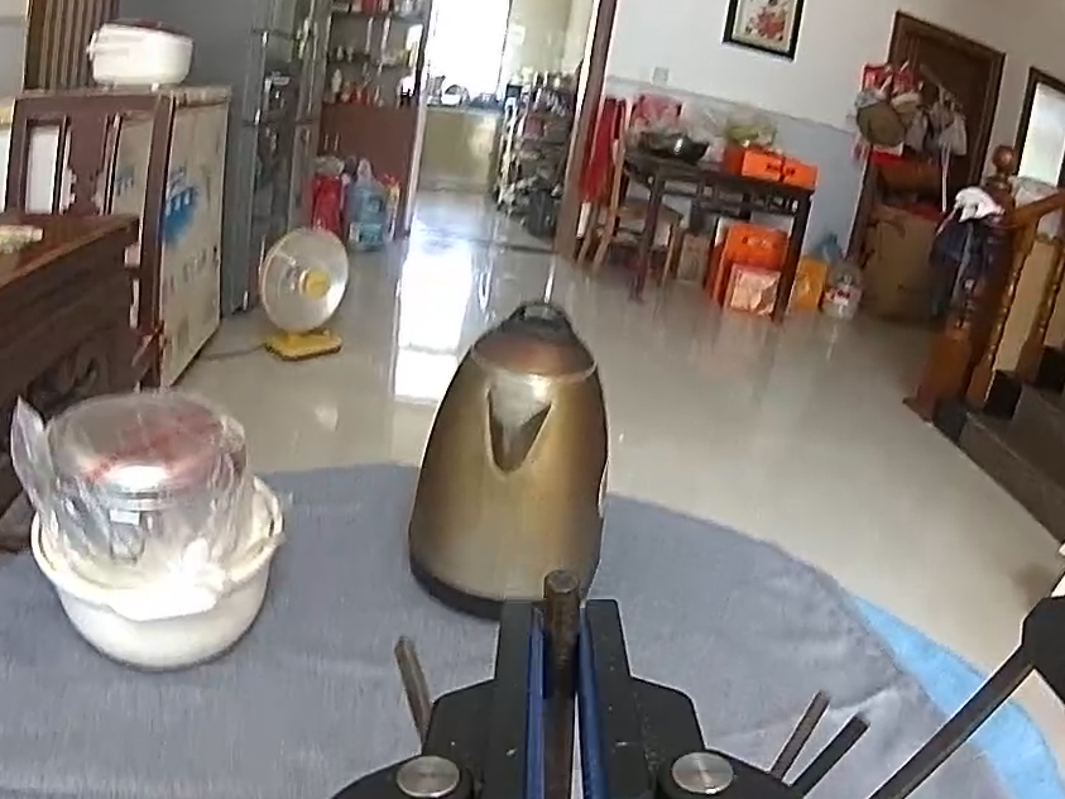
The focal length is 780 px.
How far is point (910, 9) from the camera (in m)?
4.091
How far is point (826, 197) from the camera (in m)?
4.609
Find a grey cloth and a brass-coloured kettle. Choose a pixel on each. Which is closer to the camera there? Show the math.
Grey cloth: pixel (30, 757), depth: about 36.8 cm
Brass-coloured kettle: pixel (508, 501), depth: about 55.3 cm
Compare the depths: 36.8 < 55.3
Answer: grey cloth
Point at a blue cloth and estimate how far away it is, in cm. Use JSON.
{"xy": [1027, 757], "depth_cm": 47.8}
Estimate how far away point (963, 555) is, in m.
2.035
